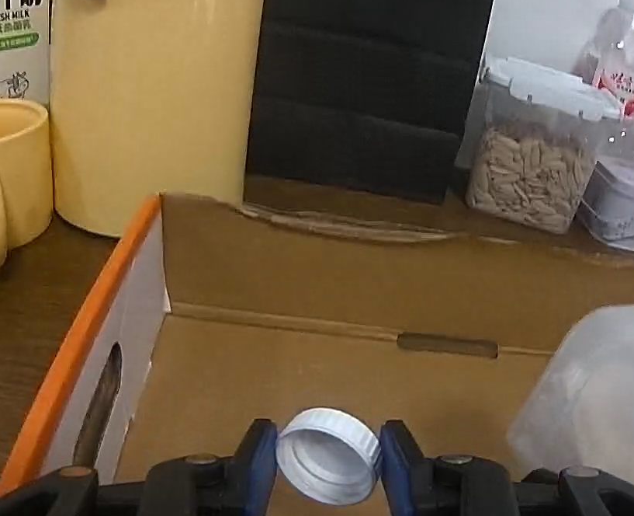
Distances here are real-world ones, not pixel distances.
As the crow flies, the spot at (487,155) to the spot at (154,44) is 0.286 m.
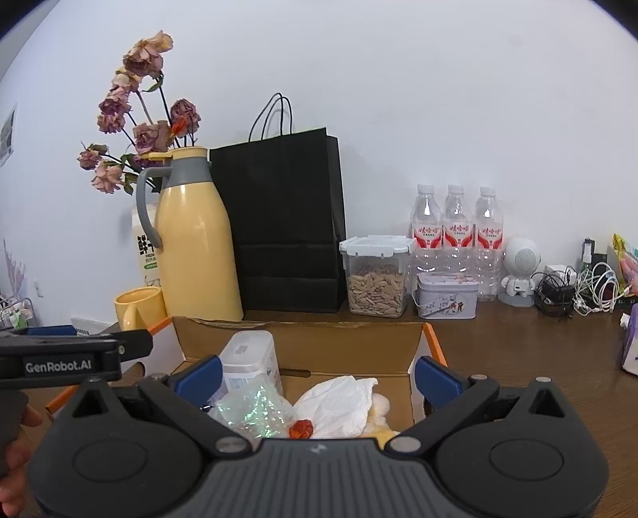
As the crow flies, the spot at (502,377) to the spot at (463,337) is 0.115 m.
